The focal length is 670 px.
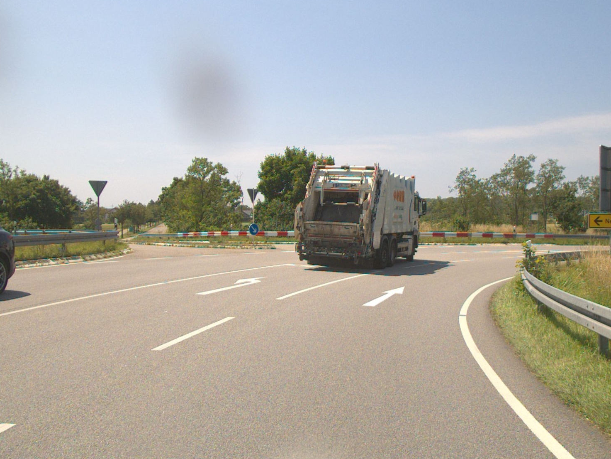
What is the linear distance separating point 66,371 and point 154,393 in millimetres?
1313

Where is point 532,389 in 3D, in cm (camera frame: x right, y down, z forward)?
(224, 151, 653)

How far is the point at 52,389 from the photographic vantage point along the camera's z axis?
6.21m

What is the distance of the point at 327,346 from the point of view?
28.6 feet

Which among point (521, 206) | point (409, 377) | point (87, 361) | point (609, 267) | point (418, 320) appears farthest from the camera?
point (521, 206)

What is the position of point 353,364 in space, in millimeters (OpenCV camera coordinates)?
(545, 1466, 7602)

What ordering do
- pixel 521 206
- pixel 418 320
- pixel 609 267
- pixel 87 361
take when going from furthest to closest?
pixel 521 206, pixel 609 267, pixel 418 320, pixel 87 361

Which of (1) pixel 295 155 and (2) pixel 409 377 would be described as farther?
(1) pixel 295 155

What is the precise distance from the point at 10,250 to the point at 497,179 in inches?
2128

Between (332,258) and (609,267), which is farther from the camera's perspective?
(332,258)

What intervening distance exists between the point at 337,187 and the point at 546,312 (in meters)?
12.9

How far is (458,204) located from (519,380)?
5895cm

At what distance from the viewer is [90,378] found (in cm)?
662

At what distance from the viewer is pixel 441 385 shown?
6.70 meters

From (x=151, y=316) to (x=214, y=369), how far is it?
4.23m

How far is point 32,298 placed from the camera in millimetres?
12977

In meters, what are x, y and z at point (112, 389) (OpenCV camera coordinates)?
(-1.79, 1.41, 6.28)

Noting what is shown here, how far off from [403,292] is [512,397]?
9956 mm

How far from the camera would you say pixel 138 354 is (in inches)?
310

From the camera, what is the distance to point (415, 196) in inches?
1165

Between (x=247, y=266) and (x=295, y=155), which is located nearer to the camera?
(x=247, y=266)

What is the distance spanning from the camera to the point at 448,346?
349 inches

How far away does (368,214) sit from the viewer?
2216cm
